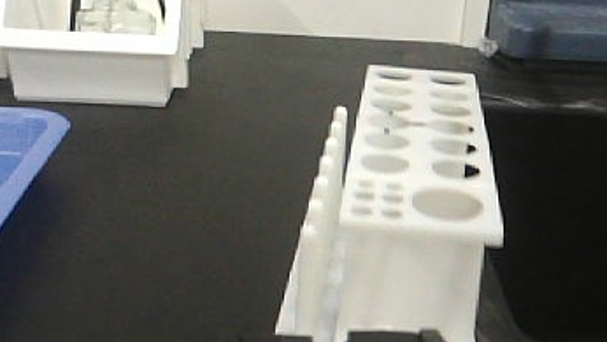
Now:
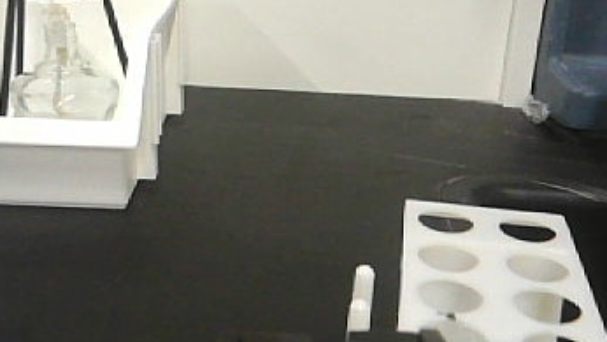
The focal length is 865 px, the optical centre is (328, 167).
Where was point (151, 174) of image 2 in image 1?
[183, 84]
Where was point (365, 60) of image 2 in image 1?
[351, 9]
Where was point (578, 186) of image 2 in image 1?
[512, 97]
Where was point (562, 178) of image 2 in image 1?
[501, 91]
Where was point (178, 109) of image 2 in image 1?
[200, 44]
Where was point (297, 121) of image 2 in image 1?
[295, 55]
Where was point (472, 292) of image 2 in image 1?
[403, 104]
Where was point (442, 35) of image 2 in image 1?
out of view
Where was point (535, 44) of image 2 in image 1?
out of view
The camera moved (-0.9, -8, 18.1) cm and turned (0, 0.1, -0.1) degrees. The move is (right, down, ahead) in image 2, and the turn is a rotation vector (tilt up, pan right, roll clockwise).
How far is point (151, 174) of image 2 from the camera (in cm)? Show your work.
In image 1: (183, 84)
Lens distortion: small
Without the rotation = (183, 84) rotated by (0, -0.1, 0.1) degrees = (182, 84)
Shift in y = 84 - 174 = -90 px
Pixels from centre = 84 - 167 = -83 px
Depth = (focal length * move down - pixels from centre * move ahead) / shift = (865 * (-8) - (-83) * 18.1) / (-90) = (-6920 - (-1502.3)) / (-90) = -5417.7 / (-90) = 60.2 cm
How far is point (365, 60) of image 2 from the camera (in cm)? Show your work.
In image 1: (351, 9)
Lens distortion: small
Without the rotation = (351, 9) rotated by (0, -0.1, 0.1) degrees = (350, 9)
Shift in y = 9 - 60 = -51 px
Pixels from centre = 9 - 167 = -158 px
Depth = (focal length * move down - pixels from centre * move ahead) / shift = (865 * (-8) - (-158) * 18.1) / (-51) = (-6920 - (-2859.8)) / (-51) = -4060.2 / (-51) = 79.6 cm
